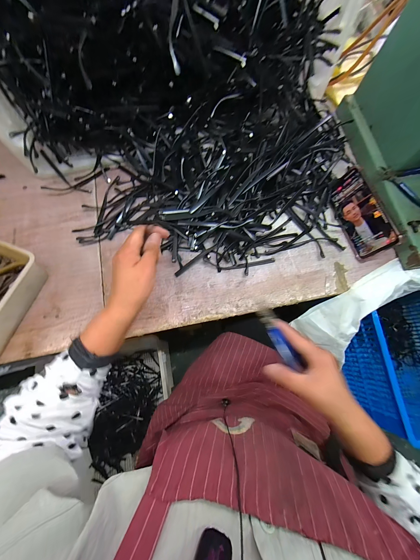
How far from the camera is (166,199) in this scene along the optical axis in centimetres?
44.7

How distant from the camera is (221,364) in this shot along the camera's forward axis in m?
0.442

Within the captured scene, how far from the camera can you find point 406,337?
1105 mm

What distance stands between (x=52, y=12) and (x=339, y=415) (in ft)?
2.132

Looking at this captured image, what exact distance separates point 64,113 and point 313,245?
50.7 cm

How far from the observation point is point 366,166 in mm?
477

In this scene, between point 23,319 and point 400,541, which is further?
point 23,319

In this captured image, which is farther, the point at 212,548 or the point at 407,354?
the point at 407,354

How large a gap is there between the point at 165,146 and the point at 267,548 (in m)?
0.585

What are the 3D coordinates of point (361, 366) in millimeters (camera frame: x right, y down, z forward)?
(570, 325, 826)

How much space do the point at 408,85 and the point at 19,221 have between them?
2.610ft

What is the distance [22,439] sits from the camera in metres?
0.228

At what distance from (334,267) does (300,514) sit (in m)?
0.369

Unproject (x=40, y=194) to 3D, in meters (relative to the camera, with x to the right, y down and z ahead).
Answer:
(-0.353, -0.178, 0.456)

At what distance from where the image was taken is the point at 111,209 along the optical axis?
0.451 meters

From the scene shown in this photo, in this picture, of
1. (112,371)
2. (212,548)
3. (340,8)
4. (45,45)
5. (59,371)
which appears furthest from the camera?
(112,371)

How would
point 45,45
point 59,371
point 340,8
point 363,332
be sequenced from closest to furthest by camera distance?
point 59,371
point 45,45
point 340,8
point 363,332

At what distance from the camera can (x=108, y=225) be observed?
17.36 inches

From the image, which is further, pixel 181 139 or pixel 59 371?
pixel 181 139

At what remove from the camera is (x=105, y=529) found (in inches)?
6.46

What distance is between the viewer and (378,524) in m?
0.191

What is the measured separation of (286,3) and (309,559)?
0.748 meters

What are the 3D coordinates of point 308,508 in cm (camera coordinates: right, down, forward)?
(8.8, 20.2, 19.4)
